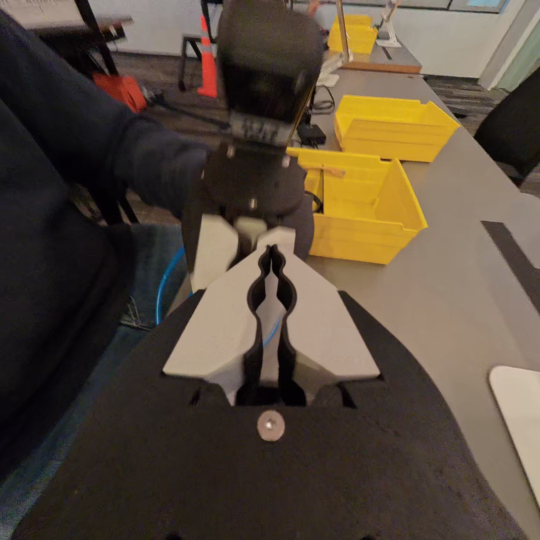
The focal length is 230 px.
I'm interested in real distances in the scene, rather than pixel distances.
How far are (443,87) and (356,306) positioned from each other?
17.770 ft

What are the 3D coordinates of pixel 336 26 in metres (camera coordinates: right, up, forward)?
(0.438, 1.611, 1.500)

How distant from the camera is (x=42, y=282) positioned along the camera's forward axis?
24.2cm

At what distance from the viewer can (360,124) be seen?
60.4 cm

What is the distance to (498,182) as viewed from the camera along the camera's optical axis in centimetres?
61.6

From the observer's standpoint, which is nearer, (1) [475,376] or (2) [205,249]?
(2) [205,249]

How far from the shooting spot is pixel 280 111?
0.380ft

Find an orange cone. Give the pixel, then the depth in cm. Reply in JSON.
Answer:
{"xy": [208, 58], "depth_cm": 277.6}

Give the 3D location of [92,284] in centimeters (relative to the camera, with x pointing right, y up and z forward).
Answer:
(-24.0, -1.9, 30.6)

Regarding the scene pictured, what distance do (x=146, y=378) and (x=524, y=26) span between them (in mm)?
5710

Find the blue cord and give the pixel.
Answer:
[162, 285]

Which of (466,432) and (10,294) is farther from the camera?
(466,432)

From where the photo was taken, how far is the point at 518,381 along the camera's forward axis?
0.295m

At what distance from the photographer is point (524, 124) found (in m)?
0.893

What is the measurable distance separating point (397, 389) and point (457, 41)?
5.616 meters

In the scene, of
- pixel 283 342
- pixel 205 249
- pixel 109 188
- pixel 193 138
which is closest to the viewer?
pixel 283 342

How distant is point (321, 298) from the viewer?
0.300 feet

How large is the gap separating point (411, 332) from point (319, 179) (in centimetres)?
34.4

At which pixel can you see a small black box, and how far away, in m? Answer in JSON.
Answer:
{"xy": [314, 134], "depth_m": 0.723}

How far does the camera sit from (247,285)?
9.8 cm
